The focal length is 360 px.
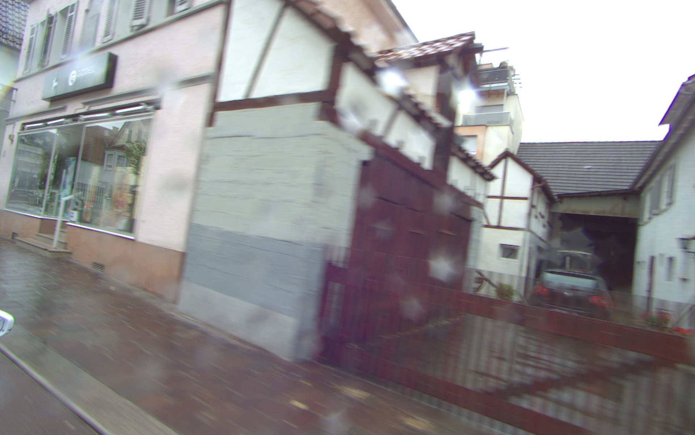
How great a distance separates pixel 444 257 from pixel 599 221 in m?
16.7

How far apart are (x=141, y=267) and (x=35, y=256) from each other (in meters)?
3.37

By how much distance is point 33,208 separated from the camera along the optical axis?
1042 centimetres

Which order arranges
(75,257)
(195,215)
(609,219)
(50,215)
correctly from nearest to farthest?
(195,215) < (75,257) < (50,215) < (609,219)

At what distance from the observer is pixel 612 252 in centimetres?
1896

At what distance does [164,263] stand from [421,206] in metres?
4.41

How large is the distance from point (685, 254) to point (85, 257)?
45.4 ft

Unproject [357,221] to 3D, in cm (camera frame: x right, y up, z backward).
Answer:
(11, 7, -474)

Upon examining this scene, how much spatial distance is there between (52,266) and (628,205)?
20.6m

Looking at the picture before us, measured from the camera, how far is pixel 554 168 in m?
23.8

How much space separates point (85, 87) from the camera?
787 centimetres

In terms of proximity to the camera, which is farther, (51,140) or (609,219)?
(609,219)

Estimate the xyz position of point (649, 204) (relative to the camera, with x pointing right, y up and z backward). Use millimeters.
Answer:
(12407, 899, -14746)

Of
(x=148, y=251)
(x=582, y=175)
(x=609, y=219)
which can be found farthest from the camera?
(x=582, y=175)

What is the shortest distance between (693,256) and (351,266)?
9112mm

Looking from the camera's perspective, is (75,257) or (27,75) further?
(27,75)

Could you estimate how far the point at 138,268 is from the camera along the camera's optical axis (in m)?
6.11

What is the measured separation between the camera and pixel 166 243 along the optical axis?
5.80m

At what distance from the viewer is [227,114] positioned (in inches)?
196

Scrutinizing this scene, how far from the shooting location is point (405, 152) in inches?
219

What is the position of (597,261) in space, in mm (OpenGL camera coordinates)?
(13402, -1785, -19271)

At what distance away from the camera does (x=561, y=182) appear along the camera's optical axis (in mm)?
22296

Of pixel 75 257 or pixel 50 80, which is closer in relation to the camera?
pixel 75 257
